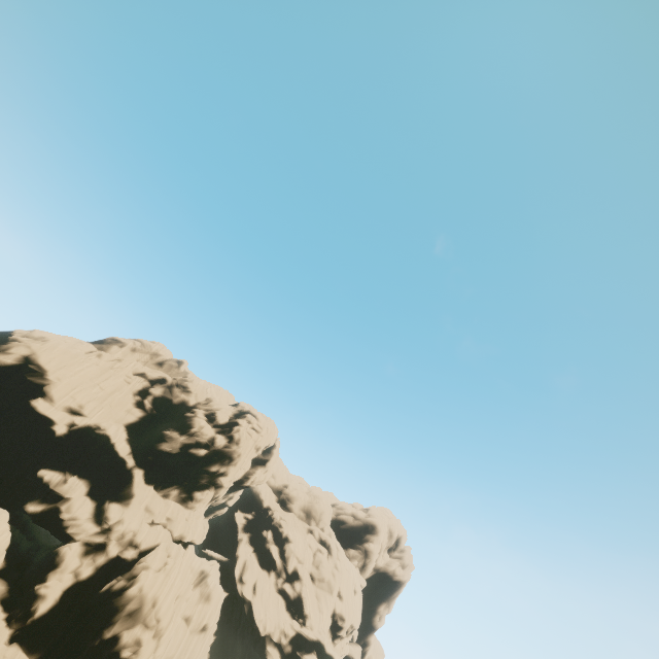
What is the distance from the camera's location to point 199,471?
44.4 meters

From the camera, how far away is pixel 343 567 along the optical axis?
59469 millimetres

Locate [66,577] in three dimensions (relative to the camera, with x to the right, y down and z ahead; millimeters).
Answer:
(-24315, 22887, 30453)

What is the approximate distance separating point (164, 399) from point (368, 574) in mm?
63086

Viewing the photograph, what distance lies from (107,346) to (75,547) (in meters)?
31.6

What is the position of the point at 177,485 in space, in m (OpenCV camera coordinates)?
(-19.62, 20.15, 42.56)

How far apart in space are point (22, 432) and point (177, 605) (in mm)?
26138

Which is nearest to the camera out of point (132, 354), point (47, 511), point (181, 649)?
point (47, 511)

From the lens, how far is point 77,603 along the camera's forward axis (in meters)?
30.5

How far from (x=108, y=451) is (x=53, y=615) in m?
15.2

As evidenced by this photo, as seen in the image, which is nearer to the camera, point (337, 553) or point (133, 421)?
point (133, 421)

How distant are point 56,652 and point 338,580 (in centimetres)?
3975

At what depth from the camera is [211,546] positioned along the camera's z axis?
190 ft

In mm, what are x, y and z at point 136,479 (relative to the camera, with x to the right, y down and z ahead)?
(-23071, 17903, 39375)

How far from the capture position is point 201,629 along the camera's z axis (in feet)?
128

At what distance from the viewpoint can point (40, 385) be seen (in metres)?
40.0

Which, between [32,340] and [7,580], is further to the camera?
[32,340]

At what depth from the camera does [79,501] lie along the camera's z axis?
3525cm

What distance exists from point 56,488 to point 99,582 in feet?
35.2

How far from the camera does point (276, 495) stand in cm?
7169

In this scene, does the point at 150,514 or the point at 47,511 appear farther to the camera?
the point at 150,514

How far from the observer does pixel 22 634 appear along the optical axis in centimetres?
2756

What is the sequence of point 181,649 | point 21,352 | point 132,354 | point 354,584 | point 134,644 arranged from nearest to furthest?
point 134,644 → point 181,649 → point 21,352 → point 132,354 → point 354,584
